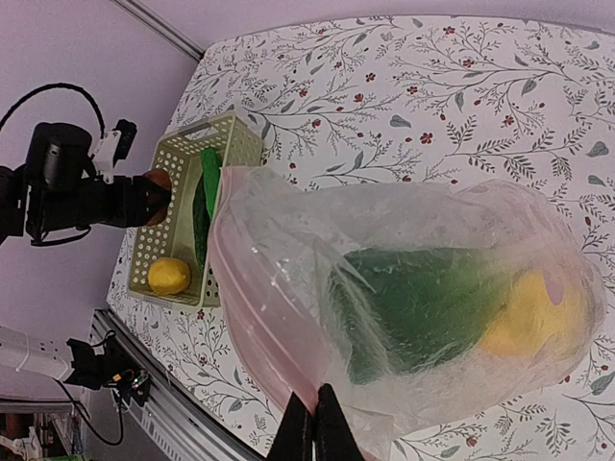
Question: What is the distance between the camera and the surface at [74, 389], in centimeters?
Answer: Approx. 67 centimeters

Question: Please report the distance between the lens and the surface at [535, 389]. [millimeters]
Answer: Approx. 247 millimeters

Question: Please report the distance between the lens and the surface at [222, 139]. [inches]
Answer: Approx. 21 inches

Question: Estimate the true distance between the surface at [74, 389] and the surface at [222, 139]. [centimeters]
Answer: Approx. 79 centimeters

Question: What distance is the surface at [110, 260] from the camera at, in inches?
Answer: Approx. 29 inches

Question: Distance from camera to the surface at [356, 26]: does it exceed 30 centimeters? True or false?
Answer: True

